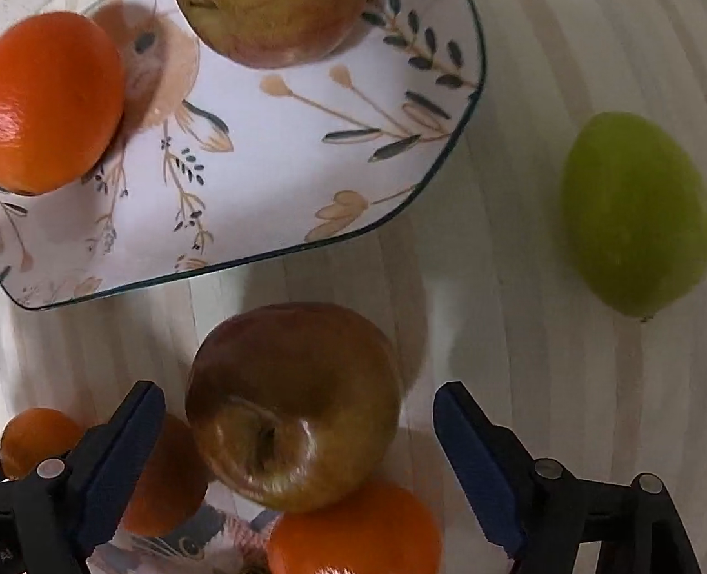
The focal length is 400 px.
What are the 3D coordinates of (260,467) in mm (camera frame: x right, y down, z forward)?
(-24, 50, 100)

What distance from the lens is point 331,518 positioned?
4.46 inches

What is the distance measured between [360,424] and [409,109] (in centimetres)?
10.2

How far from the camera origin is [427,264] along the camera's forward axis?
143 mm

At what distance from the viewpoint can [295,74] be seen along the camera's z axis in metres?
0.141

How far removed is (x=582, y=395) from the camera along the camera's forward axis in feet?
0.434

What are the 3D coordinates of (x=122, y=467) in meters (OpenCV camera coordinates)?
(-0.053, 0.044, 0.077)

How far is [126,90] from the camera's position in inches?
6.26

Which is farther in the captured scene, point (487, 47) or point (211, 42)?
point (487, 47)

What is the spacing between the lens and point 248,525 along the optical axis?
0.162 m

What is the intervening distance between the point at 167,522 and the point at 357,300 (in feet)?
0.386

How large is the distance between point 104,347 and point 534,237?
20.3 cm

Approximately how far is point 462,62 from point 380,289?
0.085 metres

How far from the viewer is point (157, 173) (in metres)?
0.156

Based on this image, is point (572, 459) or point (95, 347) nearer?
point (572, 459)

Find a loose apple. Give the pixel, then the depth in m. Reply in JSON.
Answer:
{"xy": [293, 409], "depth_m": 0.097}

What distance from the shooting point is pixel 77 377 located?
7.14 inches

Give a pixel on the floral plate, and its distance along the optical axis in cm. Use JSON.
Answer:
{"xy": [300, 151], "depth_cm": 14.2}

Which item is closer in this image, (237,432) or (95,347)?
(237,432)
